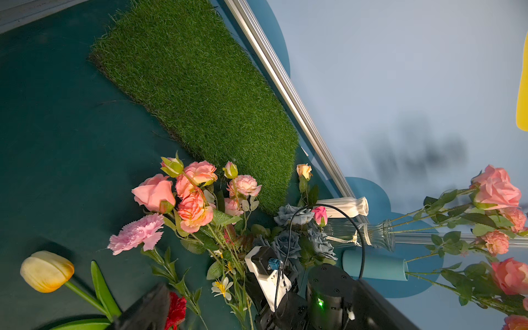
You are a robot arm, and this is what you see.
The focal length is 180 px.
- Please find the distance between the stem at pixel <85, 296> and the gripper's fingertips.
(a) 15.5 inches
(b) 10.8 inches
(c) 7.5 inches
- b
- In the wrist view, how should the gripper be shifted to sit in line with the red carnation at pixel <178, 303>?
(a) left by 5.0 inches, up by 8.0 inches
(b) right by 5.0 inches, up by 8.0 inches
(c) right by 5.0 inches, down by 8.0 inches
(d) left by 5.0 inches, down by 8.0 inches
- d
- I need the distance from the fingertips to the pink carnation at pixel <244, 183>.
(a) 17.6 inches
(b) 10.7 inches
- b
- In order to align with the yellow tulip at pixel <46, 271>, should the arm translate left or right?
(a) left
(b) right
- a
- How far forward, along the gripper's axis, is the red carnation at pixel <178, 303> from the tips of the jaws?
(a) 9.1 inches
(b) 4.4 inches
- b
- How far does the arm still need to advance before the fingertips are even with the yellow tulip at pixel <46, 271>?
(a) 2.1 inches
(b) 3.0 inches
- b
